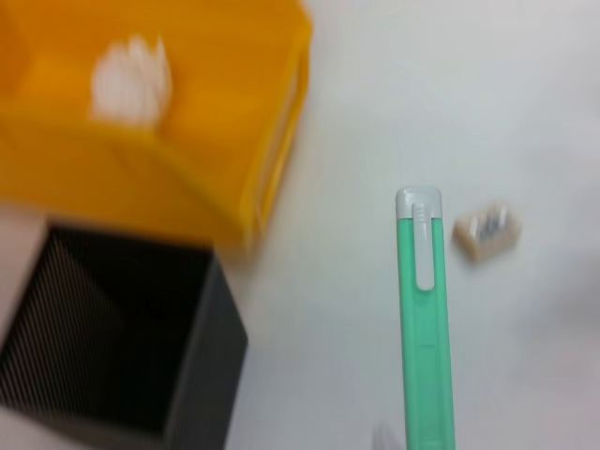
How far away from the viewer does the spot at pixel 375,409 sit?
1) 515 millimetres
2) 310 millimetres
2)

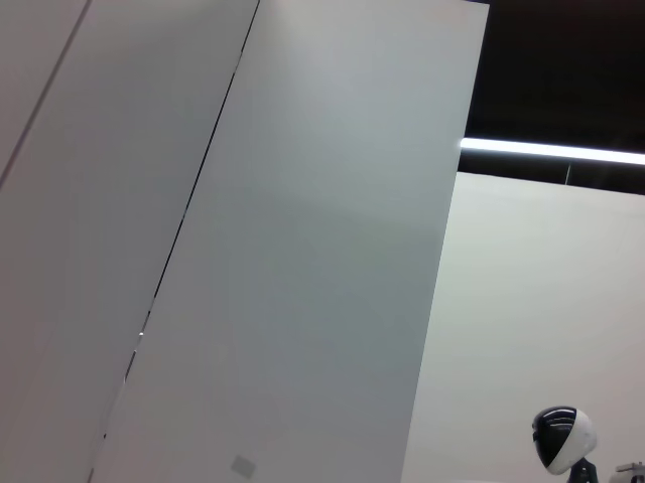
How far away from the viewer does the spot at pixel 529,117 sit?
1) 7285 millimetres
2) 3420 millimetres
3) 15515 millimetres
4) 33046 millimetres
2)

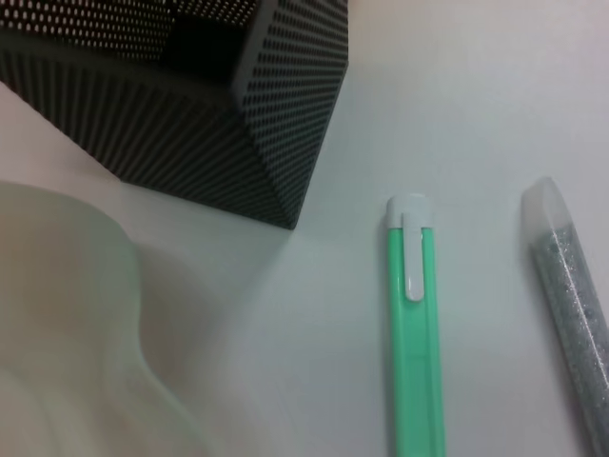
How far away from the viewer does the spot at pixel 80,49 sit?
1) 114 millimetres
2) 60 millimetres
1)

